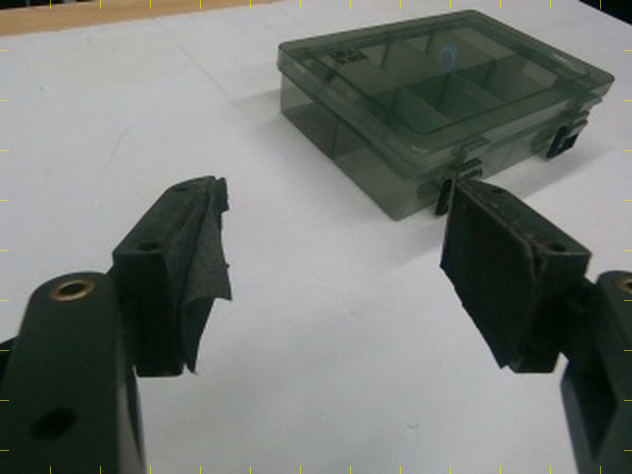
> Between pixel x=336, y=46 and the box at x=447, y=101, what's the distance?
approximately 8.4 cm
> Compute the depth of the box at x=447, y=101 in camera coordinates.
approximately 28.8 cm
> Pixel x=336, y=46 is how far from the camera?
approximately 29.1 cm
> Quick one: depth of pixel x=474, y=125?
approximately 23.7 cm
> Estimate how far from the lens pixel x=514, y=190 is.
approximately 28.2 cm
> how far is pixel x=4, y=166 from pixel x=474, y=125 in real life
approximately 26.2 cm
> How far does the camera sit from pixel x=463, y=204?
approximately 10.1 cm
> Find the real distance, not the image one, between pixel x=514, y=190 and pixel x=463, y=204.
approximately 20.6 cm
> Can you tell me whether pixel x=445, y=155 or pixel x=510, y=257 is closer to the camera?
pixel x=510, y=257
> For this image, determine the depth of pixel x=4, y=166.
approximately 23.6 cm
